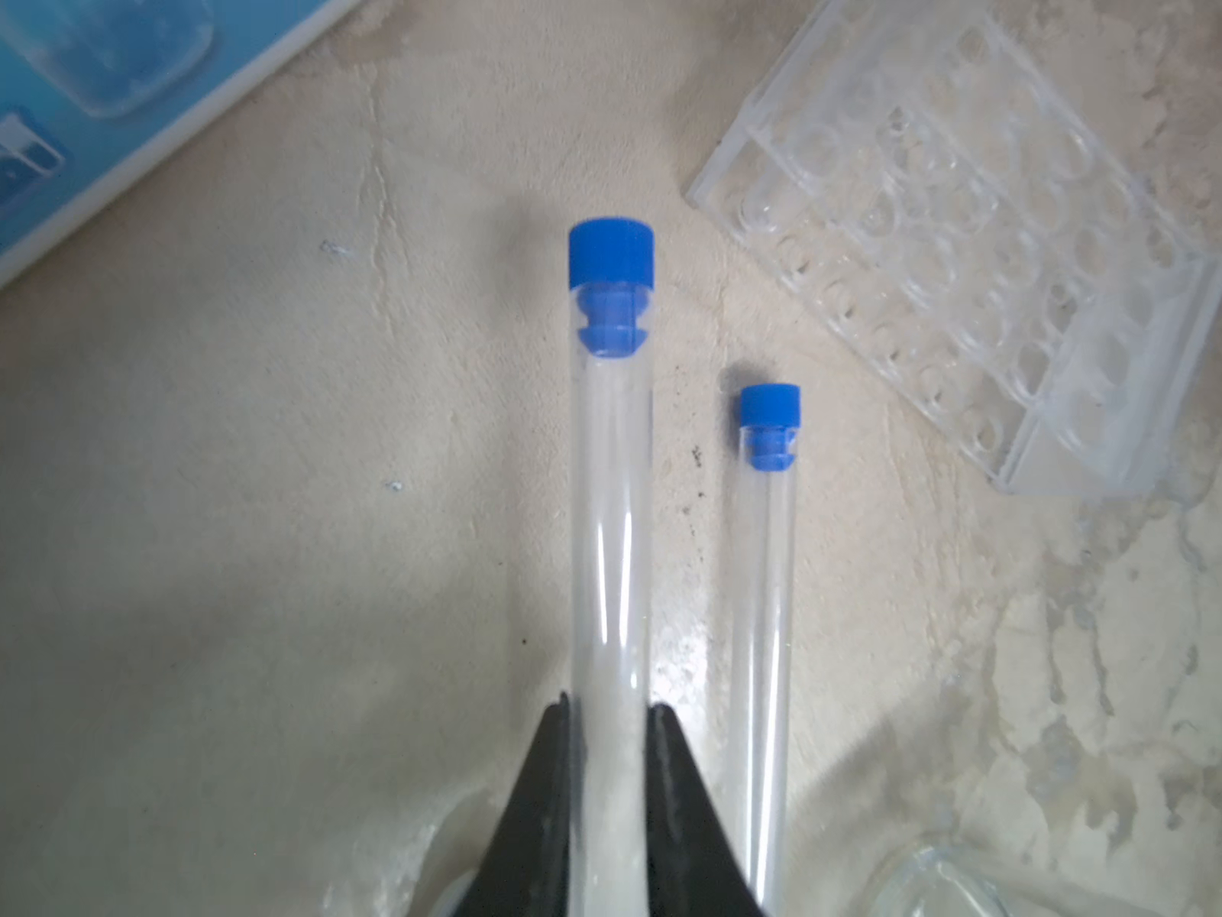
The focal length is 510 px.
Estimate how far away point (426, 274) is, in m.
0.125
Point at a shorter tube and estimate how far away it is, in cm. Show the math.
Pixel: (756, 753)
Endpoints: (732, 647), (789, 649)
Apparent size = √((789 - 732)² + (649 - 647)²) = 57 px
Actual size ≈ 1.6 cm
Distance from the camera = focal length · actual size / apparent size = 510 · 1.6 / 57 = 14.3 cm
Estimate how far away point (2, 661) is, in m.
0.099
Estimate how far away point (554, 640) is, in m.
0.125
